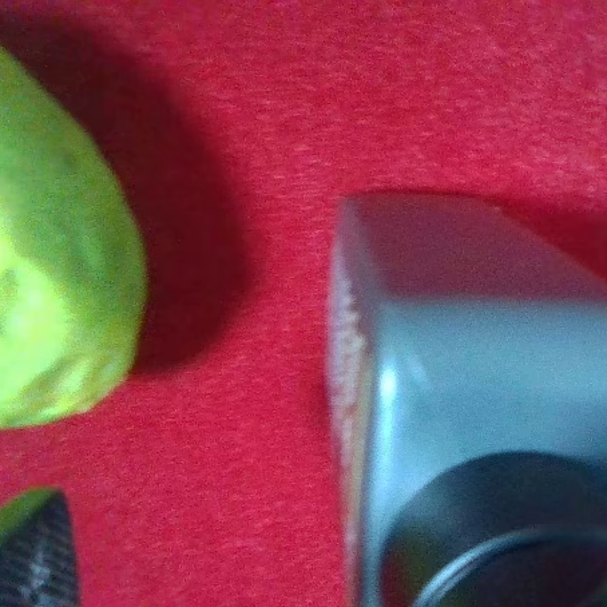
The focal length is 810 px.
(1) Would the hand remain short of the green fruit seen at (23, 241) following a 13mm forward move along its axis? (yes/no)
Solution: yes
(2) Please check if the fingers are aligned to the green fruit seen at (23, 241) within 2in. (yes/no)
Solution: no
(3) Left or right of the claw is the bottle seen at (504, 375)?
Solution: right
